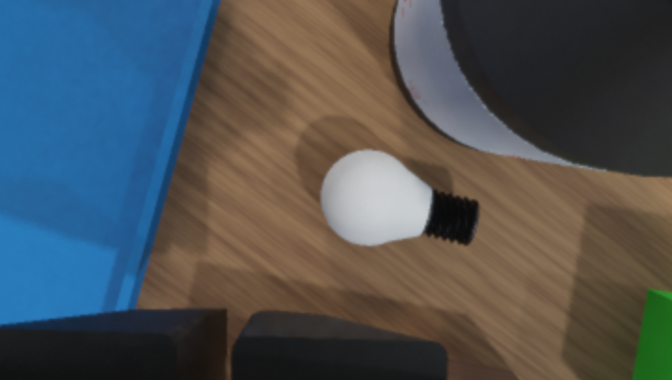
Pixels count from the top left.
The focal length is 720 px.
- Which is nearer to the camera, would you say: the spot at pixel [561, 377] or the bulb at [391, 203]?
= bulb at [391, 203]
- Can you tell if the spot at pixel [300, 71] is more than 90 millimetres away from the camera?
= Yes
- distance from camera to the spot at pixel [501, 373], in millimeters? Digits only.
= 186
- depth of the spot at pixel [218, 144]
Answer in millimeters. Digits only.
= 183
